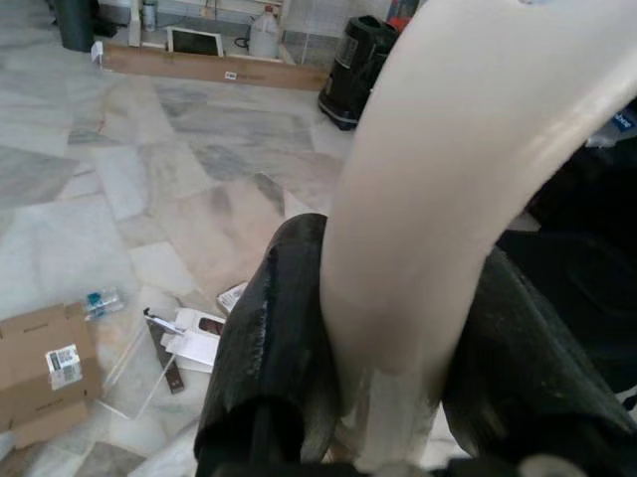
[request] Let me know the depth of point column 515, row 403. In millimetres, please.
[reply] approximately 89 millimetres
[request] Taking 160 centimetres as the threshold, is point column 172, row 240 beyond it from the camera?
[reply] no
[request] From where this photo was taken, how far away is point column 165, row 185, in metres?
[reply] approximately 1.226 metres
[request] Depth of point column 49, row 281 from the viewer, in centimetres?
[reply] approximately 90.1 centimetres
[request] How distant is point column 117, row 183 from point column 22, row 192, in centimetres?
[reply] approximately 23.1 centimetres
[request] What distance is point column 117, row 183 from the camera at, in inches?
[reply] approximately 46.5 inches
